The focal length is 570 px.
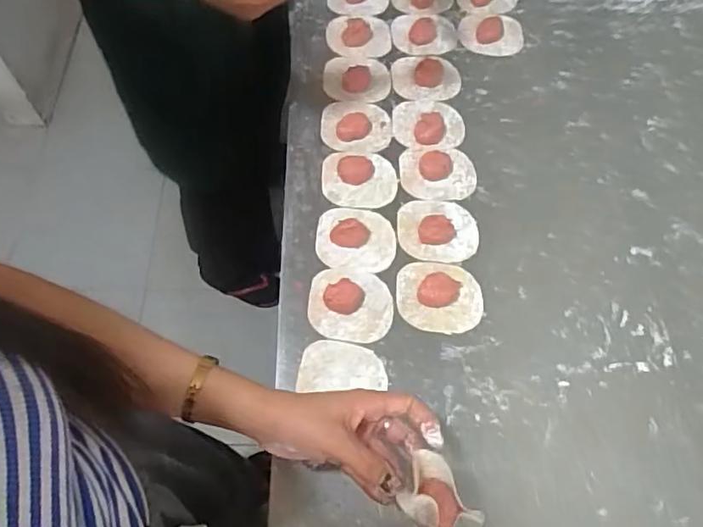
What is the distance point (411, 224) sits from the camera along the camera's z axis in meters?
0.631

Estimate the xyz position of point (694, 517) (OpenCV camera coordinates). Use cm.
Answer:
(29.2, 21.7, 50.2)

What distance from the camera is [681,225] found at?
0.642m

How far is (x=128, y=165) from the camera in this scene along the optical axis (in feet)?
6.125

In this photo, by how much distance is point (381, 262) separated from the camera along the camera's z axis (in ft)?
2.017

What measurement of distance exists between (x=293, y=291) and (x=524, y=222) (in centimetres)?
26.7

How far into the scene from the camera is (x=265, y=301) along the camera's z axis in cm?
144.6

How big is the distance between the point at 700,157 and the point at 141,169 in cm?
163.2

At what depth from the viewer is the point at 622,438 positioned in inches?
21.04

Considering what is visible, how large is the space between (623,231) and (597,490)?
28.2 centimetres

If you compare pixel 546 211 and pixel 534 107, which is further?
pixel 534 107

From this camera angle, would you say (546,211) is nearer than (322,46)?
Yes

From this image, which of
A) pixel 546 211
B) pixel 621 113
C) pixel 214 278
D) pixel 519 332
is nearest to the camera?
pixel 519 332

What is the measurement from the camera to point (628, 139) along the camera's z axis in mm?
701

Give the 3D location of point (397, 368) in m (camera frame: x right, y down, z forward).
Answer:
(0.044, 0.103, 0.559)

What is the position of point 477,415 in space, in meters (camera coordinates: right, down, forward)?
(0.117, 0.142, 0.538)

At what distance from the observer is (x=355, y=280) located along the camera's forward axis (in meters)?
0.598

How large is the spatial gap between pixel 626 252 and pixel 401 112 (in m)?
0.305

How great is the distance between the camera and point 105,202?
1933mm

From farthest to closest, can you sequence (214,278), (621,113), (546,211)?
(214,278)
(621,113)
(546,211)

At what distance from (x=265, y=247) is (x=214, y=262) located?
13.5cm

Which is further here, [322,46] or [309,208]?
[322,46]

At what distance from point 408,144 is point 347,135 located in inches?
2.92
